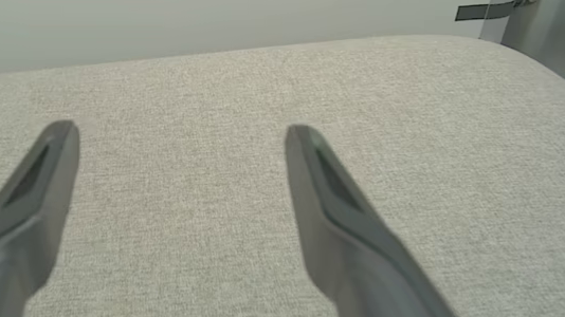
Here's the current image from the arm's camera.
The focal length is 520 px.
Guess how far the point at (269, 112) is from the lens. The camera sees the point at (269, 112) at a depth of 35.8 cm.
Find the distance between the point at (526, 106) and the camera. The point at (526, 106) has a depth from the camera of 39.5 cm.
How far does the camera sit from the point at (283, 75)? Measured from the camera, the point at (283, 75) is 40.3 cm away.
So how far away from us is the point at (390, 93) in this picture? The point at (390, 93) sits 39.1 cm from the camera.
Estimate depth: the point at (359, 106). Seen from the camera, the point at (359, 106) lies at a depth of 37.4 cm.
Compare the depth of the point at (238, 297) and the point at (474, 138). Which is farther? Given the point at (238, 297) and the point at (474, 138), the farther one from the lens is the point at (474, 138).
